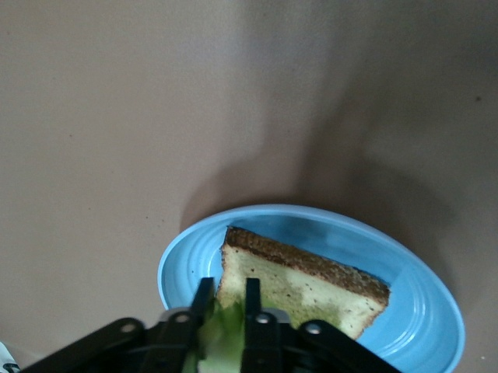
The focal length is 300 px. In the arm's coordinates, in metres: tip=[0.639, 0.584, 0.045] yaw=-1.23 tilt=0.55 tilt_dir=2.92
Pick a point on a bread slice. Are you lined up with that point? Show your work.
Bread slice: pixel (308, 285)
Going straight down, the gripper lands at: (231, 297)
Offset right in the image ≈ 0.039 m
Offset up in the image ≈ -0.020 m (measured in the arm's xy plane; from this camera angle, the point appears above the landing spot)
Image right, in the arm's axes = (cos(yaw), sin(yaw)) = (cos(-1.23), sin(-1.23)) = (0.334, -0.942)
Image up, in the arm's axes = (-sin(yaw), cos(yaw)) = (0.942, 0.334)
Move = offset right · image right + offset up · image up = 0.039 · (0.334, -0.942) + (-0.020) · (0.942, 0.334) = (-0.006, -0.043) m
Target = tip + move = (0.639, 0.584) + (-0.006, -0.043) = (0.633, 0.541) m
Distance to move = √((-0.006)² + (-0.043)²) = 0.043 m
Lined up (within 0.02 m)? 0.043 ≥ 0.02, so no
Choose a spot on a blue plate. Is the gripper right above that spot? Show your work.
Blue plate: pixel (417, 334)
Going straight down, the gripper lands at: (231, 297)
Offset right in the image ≈ 0.112 m
Offset up in the image ≈ -0.047 m
Image right, in the arm's axes = (cos(yaw), sin(yaw)) = (cos(-1.23), sin(-1.23)) = (0.334, -0.942)
Image up, in the arm's axes = (-sin(yaw), cos(yaw)) = (0.942, 0.334)
Move = offset right · image right + offset up · image up = 0.112 · (0.334, -0.942) + (-0.047) · (0.942, 0.334) = (-0.007, -0.121) m
Target = tip + move = (0.639, 0.584) + (-0.007, -0.121) = (0.632, 0.463) m
Distance to move = √((-0.007)² + (-0.121)²) = 0.121 m
Lined up (within 0.02 m)? 0.121 ≥ 0.02, so no
